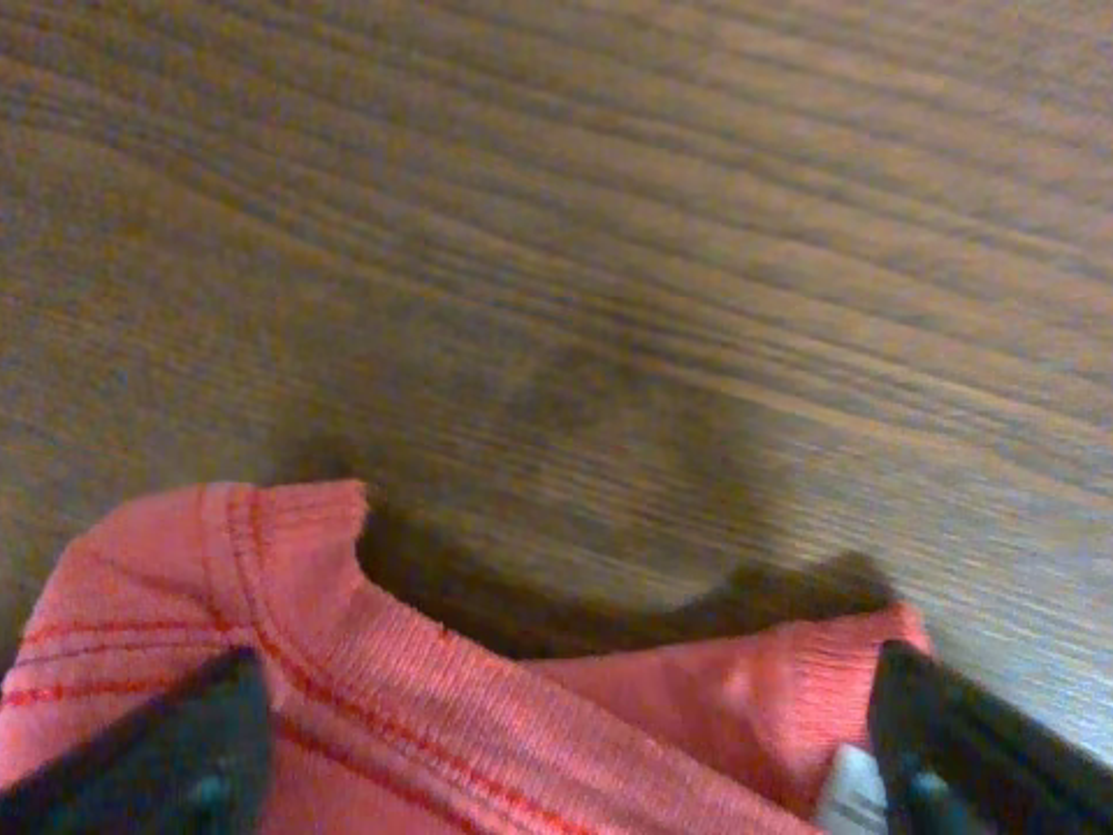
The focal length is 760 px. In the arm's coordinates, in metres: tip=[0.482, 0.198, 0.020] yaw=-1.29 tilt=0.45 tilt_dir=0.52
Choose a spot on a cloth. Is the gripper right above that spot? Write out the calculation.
Cloth: at (441, 738)
Where the gripper would land: (582, 639)
Offset right in the image ≈ -0.016 m
Offset up in the image ≈ -0.009 m
Image right, in the arm's axes = (cos(yaw), sin(yaw)) = (cos(-1.29), sin(-1.29)) = (0.277, -0.961)
Image up, in the arm's axes = (-sin(yaw), cos(yaw)) = (0.961, 0.277)
Move = offset right × image right + offset up × image up = -0.016 × (0.277, -0.961) + (-0.009) × (0.961, 0.277) = (-0.013, 0.013) m
New position = tip + move = (0.482, 0.198) + (-0.013, 0.013) = (0.469, 0.211) m
Distance to move = √((-0.013)² + 0.013²) = 0.018 m
Lined up (within 0.02 m)? 0.018 < 0.02, so yes
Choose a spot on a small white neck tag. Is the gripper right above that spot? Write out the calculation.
Small white neck tag: at (854, 796)
Where the gripper would land: (582, 639)
Offset right in the image ≈ 0.039 m
Offset up in the image ≈ -0.017 m
Image right, in the arm's axes = (cos(yaw), sin(yaw)) = (cos(-1.29), sin(-1.29)) = (0.277, -0.961)
Image up, in the arm's axes = (-sin(yaw), cos(yaw)) = (0.961, 0.277)
Move = offset right × image right + offset up × image up = 0.039 × (0.277, -0.961) + (-0.017) × (0.961, 0.277) = (-0.006, -0.042) m
New position = tip + move = (0.482, 0.198) + (-0.006, -0.042) = (0.476, 0.156) m
Distance to move = √((-0.006)² + (-0.042)²) = 0.042 m
Lined up (within 0.02 m)? 0.042 ≥ 0.02, so no
